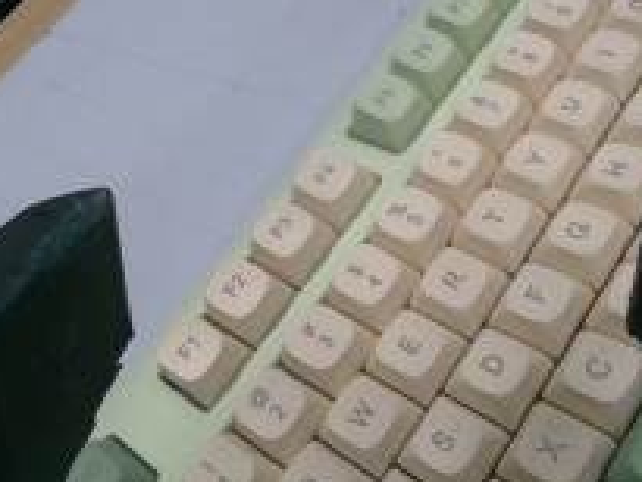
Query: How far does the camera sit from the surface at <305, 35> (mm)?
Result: The surface at <305, 35> sits about 285 mm away.
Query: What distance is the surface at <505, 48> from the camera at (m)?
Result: Roughly 0.185 m from the viewpoint.
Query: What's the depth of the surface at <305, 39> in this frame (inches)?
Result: Depth: 11.2 in.
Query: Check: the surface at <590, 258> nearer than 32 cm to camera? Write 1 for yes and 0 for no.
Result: 1
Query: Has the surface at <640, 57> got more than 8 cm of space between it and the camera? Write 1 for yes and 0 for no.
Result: 1
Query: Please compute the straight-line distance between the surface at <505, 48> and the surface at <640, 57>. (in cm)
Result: Around 3.4 cm, point to point.
